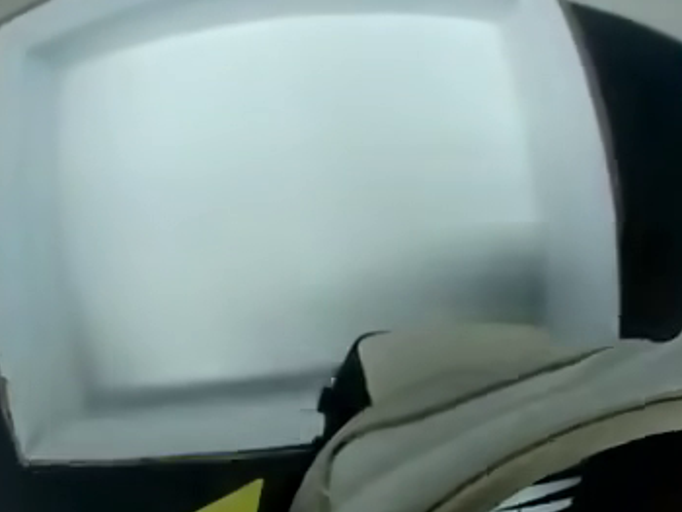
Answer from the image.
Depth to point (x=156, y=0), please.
Point (x=156, y=0) sits about 23.4 centimeters away.
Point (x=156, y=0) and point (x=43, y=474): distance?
40.3 centimeters
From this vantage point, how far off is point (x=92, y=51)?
26.4 centimeters from the camera.
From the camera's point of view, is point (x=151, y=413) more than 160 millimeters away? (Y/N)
Y
